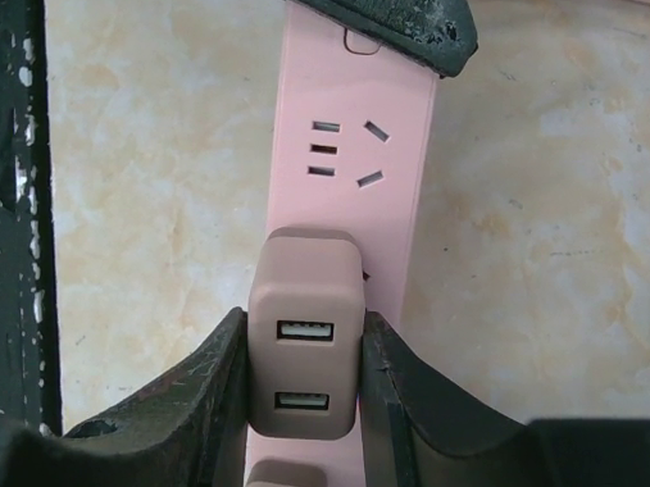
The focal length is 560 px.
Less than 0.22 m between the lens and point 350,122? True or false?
true
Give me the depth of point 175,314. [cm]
roughly 25.7 cm
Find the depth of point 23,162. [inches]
roughly 11.2 in
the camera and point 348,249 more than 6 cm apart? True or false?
true
